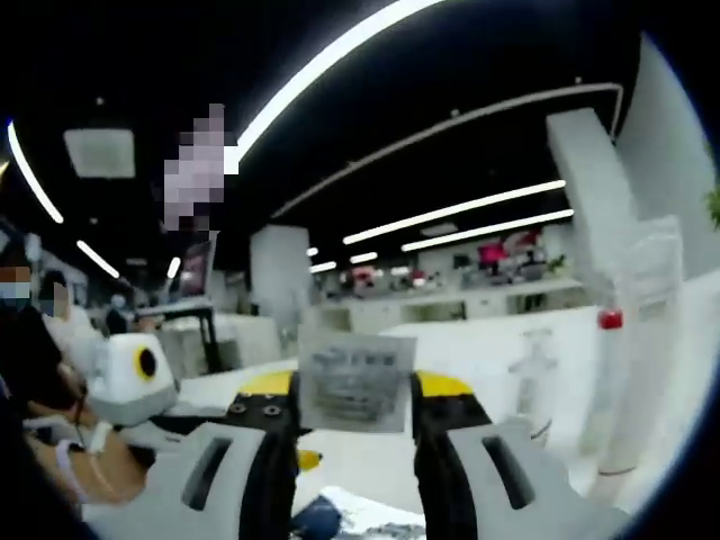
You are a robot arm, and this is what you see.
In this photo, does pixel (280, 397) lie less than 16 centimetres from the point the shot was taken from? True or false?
True.
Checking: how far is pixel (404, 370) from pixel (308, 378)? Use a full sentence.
Measured in 3D, the distance from pixel (404, 370) to pixel (308, 378) is 4.6 centimetres.
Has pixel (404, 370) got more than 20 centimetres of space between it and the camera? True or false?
False.
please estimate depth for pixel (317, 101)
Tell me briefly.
The camera is separated from pixel (317, 101) by 202.2 centimetres.
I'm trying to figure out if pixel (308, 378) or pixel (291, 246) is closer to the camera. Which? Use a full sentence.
When pixel (308, 378) and pixel (291, 246) are compared by distance to the camera, the closer is pixel (308, 378).
